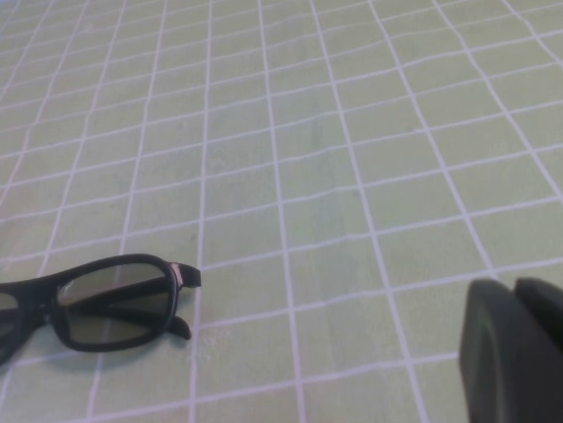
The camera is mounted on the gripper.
Question: Measure how far pixel x=346, y=361 and pixel x=398, y=359 are from each other. (Unit: centimetres)
Answer: 2.3 cm.

Question: Give me the range from the camera to pixel x=398, y=359. (Unit: centimetres)
Answer: 27.2 cm.

Question: Estimate depth: pixel x=505, y=380. (Unit: centimetres)
Answer: 7.0 cm.

